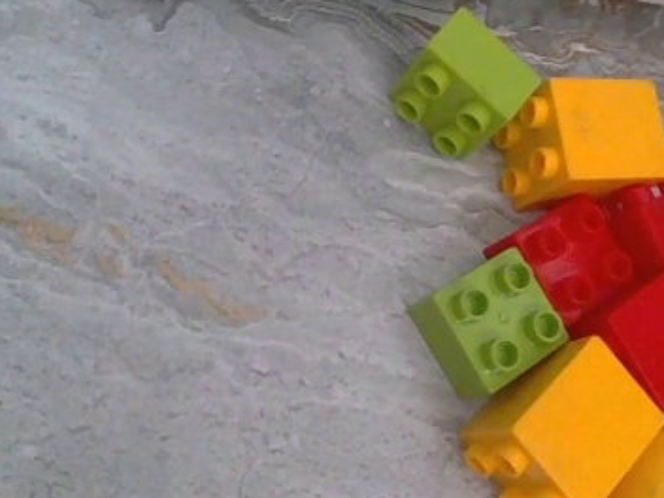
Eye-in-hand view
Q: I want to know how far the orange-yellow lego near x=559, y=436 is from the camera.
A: ~8 in.
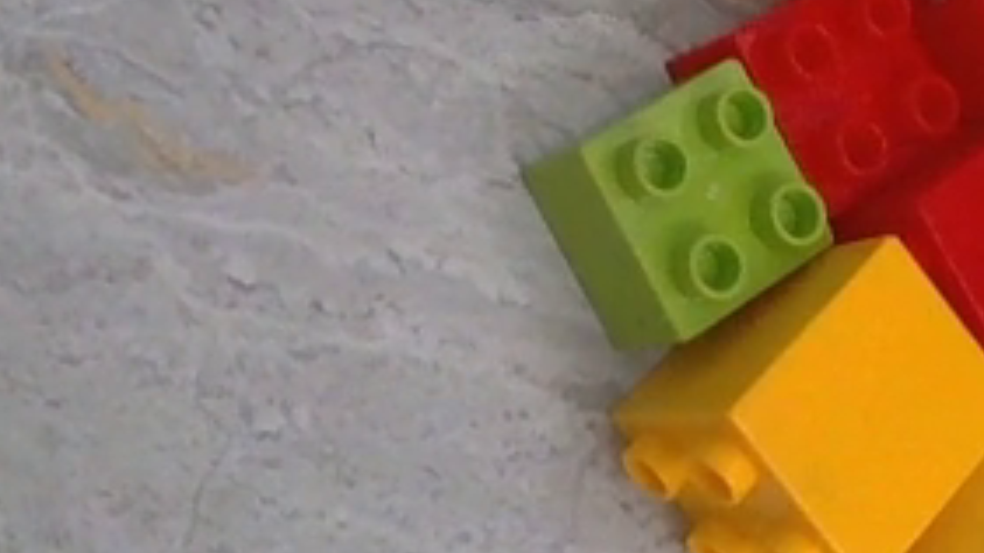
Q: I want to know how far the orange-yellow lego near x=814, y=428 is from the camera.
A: ~7 in.
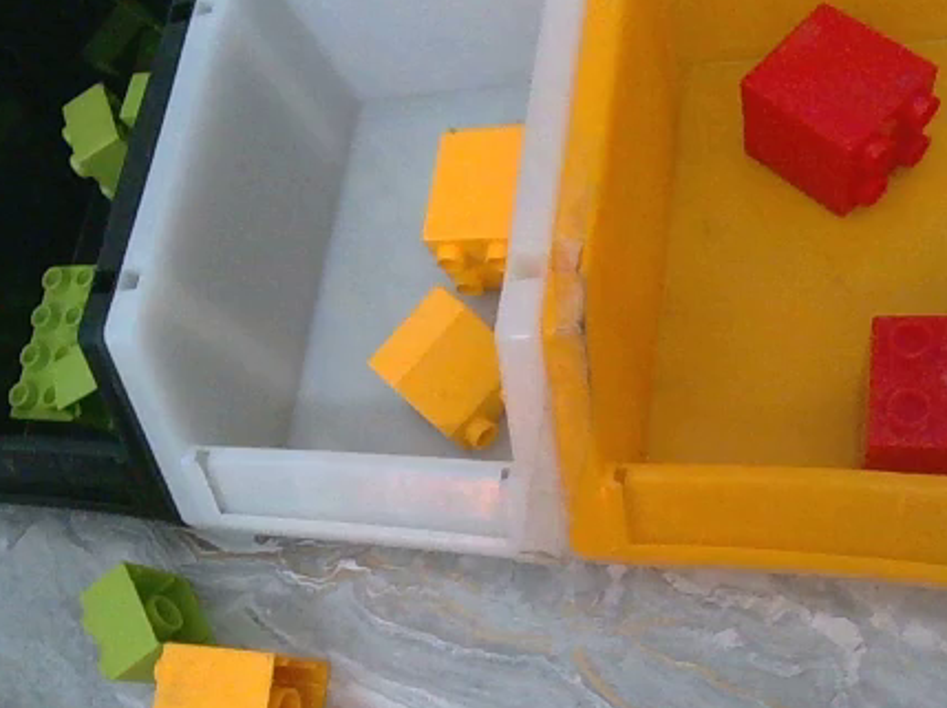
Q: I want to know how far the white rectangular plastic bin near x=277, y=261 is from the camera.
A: ~11 in.
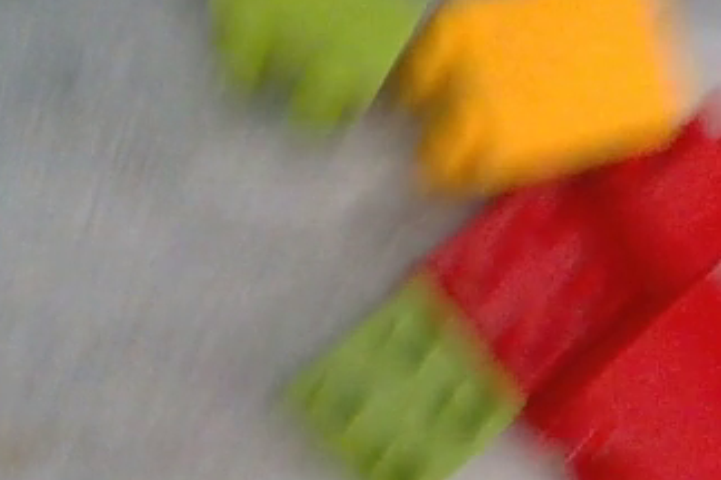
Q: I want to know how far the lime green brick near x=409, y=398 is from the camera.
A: ~6 in.
